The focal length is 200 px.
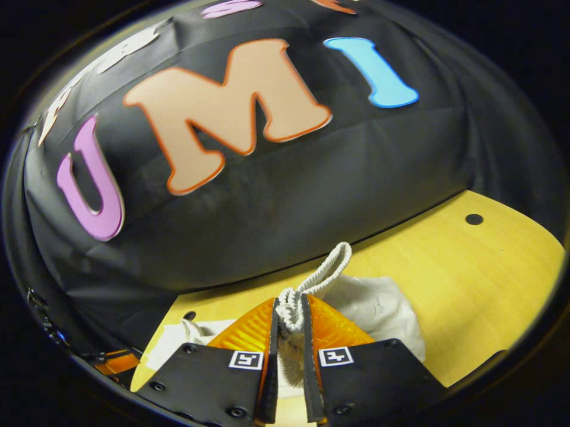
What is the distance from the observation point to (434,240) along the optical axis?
34.5cm

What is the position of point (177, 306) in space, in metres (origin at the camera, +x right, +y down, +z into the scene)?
(-0.358, 0.349, 0.494)

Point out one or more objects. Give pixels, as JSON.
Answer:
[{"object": "ribbed waistband", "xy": [322, 276]}]

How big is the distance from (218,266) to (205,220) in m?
0.146

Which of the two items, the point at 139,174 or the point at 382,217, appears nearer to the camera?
the point at 139,174

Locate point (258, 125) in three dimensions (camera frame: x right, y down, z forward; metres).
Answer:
(-0.049, -0.185, 0.319)

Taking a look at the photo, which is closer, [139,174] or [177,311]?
[139,174]

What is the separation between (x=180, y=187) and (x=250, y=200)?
14.4 cm

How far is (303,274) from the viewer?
0.462m

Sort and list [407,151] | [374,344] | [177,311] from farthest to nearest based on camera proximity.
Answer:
[177,311], [407,151], [374,344]

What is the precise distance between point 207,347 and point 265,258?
0.390 metres

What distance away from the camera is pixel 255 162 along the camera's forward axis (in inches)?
13.62

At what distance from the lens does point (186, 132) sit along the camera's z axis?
293mm

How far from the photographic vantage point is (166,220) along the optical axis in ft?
1.174

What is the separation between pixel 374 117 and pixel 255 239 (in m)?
0.412

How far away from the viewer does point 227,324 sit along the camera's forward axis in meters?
0.366

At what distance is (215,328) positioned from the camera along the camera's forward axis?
36.1 centimetres

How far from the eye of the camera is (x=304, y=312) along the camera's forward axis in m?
0.106
